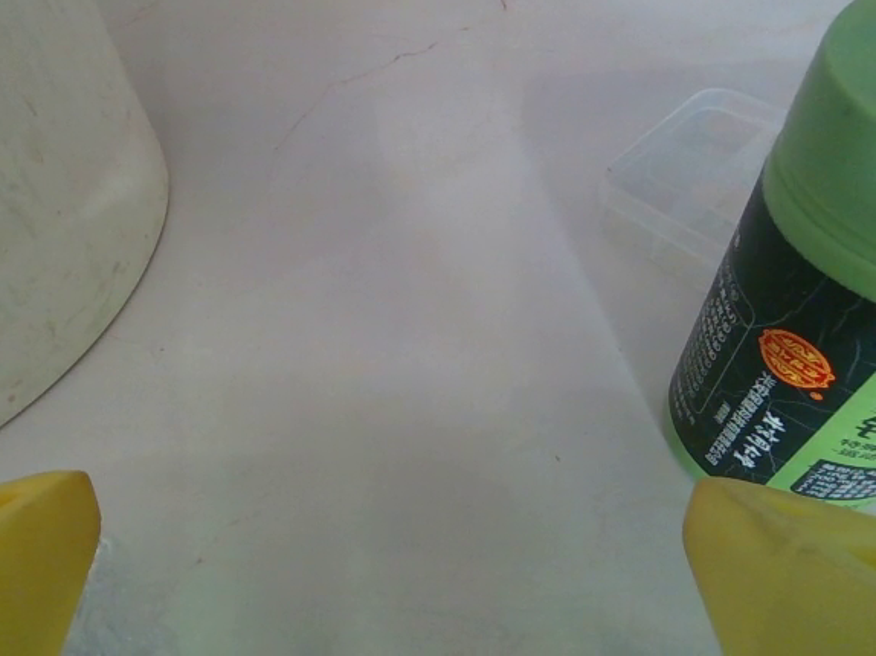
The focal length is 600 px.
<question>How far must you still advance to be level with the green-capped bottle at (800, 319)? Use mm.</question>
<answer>18 mm</answer>
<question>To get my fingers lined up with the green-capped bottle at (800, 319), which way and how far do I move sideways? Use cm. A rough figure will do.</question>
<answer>right by 7 cm</answer>
